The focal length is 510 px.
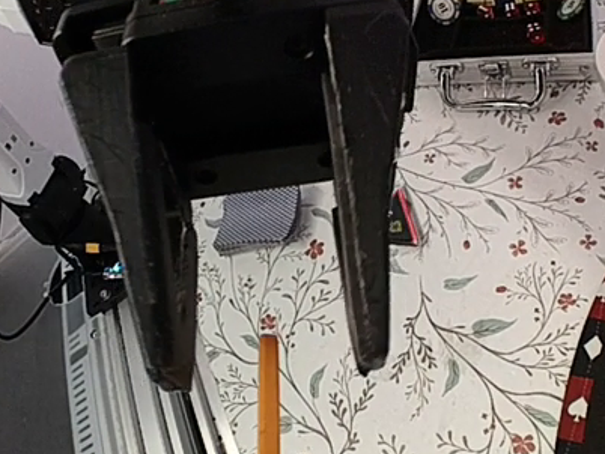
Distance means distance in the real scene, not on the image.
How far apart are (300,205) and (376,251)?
0.399 metres

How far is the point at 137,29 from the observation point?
11.5 centimetres

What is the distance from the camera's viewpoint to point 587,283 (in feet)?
1.066

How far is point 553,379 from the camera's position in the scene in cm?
30.2

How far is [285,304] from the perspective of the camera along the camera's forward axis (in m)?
0.439

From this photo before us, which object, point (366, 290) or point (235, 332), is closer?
point (366, 290)

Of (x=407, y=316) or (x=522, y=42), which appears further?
(x=522, y=42)

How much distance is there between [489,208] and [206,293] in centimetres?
27.2

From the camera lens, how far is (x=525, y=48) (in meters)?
0.428

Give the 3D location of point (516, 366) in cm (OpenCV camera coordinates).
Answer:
(14.6, 9.4, 32.0)

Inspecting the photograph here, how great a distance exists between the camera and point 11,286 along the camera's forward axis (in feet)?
2.233

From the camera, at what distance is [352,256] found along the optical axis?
100 millimetres

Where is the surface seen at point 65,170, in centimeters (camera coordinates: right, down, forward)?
(-25.5, -6.0, 51.0)

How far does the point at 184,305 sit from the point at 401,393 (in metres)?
0.276

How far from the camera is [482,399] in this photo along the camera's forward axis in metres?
0.317

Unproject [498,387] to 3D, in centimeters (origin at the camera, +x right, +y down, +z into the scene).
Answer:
(13.2, 10.7, 31.7)

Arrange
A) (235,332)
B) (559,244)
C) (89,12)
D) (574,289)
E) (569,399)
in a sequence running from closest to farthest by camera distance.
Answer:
1. (89,12)
2. (569,399)
3. (574,289)
4. (559,244)
5. (235,332)

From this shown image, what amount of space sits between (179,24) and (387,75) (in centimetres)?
5.1

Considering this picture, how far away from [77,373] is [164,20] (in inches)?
19.26

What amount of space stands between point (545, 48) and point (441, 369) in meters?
0.298

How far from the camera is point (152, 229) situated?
101 mm

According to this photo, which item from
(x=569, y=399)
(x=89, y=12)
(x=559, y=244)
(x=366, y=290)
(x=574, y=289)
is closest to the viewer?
(x=366, y=290)

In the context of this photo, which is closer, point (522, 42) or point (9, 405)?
point (522, 42)
